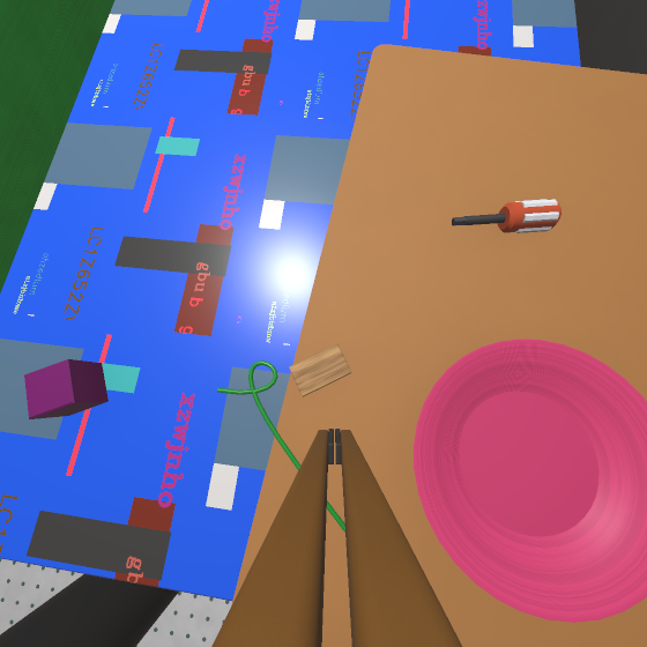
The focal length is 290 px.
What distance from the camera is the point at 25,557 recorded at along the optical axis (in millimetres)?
215

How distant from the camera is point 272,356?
24.1 cm

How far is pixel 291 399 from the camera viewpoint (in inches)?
9.13

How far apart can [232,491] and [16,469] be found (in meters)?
0.178

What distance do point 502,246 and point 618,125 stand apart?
0.581 feet

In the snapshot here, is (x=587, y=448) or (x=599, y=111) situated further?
(x=599, y=111)

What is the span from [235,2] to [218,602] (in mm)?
1162

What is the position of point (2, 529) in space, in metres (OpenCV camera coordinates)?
(-0.246, 0.158, 0.220)

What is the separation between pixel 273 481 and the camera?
21.9 cm

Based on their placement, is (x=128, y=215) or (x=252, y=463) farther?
(x=128, y=215)

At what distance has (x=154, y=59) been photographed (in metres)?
0.325

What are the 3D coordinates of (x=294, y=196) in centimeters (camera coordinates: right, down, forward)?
(-2.8, -12.1, 27.5)

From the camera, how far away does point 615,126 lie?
27.5 cm

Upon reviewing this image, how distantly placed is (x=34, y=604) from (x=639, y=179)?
143.2 cm

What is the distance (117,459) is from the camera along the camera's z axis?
0.228 m

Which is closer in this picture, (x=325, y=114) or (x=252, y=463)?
(x=252, y=463)

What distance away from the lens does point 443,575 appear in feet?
0.656

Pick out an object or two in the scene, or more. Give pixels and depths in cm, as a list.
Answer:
- block (320,370): 22.3 cm
- plate (538,478): 20.7 cm
- cube (65,388): 20.9 cm
- screwdriver (519,216): 23.3 cm
